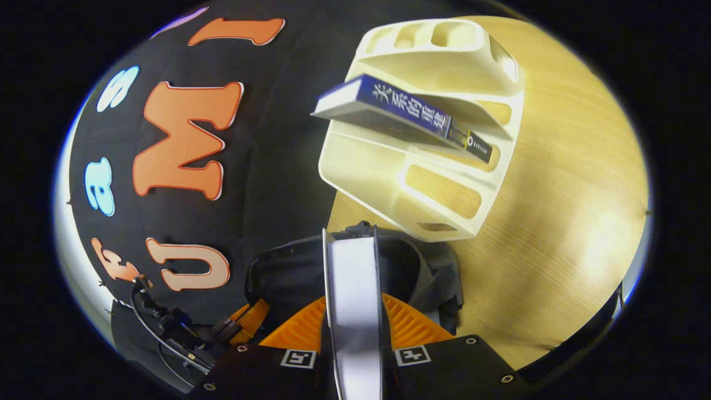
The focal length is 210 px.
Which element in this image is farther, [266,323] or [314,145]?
[314,145]

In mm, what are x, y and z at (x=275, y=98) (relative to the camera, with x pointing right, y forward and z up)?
(-219, 469, 329)

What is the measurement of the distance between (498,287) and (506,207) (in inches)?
5.13

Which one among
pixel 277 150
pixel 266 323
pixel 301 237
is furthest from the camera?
pixel 301 237

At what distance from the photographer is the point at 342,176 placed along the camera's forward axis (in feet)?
1.16

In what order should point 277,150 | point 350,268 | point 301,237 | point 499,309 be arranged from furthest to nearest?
point 301,237, point 277,150, point 499,309, point 350,268

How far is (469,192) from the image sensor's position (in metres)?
0.28

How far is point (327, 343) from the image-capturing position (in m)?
0.07

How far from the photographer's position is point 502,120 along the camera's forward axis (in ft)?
0.74

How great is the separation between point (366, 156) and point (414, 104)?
215mm

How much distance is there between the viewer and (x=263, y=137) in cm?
50.3

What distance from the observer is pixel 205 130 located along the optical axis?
39.6 cm

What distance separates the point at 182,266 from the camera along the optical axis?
1.512 feet

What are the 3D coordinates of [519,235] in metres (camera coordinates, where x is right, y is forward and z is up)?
(0.223, 0.200, -0.048)

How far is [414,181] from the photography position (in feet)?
1.28

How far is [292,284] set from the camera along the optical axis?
27.8 cm

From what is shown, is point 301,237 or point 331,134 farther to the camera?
point 301,237

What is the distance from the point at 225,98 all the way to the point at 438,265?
0.64 metres

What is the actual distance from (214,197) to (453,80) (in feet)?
2.13

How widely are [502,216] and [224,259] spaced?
756mm

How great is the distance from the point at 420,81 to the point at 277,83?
38.9 cm

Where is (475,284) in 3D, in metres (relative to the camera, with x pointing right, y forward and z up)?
(0.188, 0.244, -0.143)

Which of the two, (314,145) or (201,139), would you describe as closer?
(201,139)
